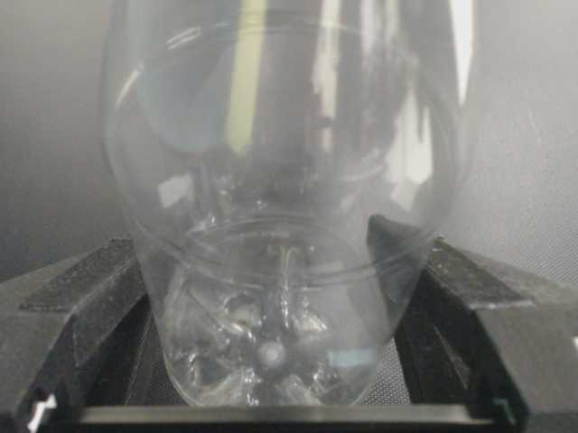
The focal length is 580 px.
**Question:** Estimate the distance between the camera and the surface at (519, 162). [mm] No need to be exact.
**Answer:** 158 mm

**Question:** Tell me how far into the scene the surface at (534, 119) sits, measured from the camera. [mm] No need to be exact.
**Answer:** 165 mm

**Question:** How far does the surface at (525, 180) lie from the point of view of this shot? [mm] No need to be exact.
**Answer:** 155 mm

**Question:** Please report the distance between the lens and the surface at (546, 249). [mm] No need to be exact.
**Answer:** 143 mm

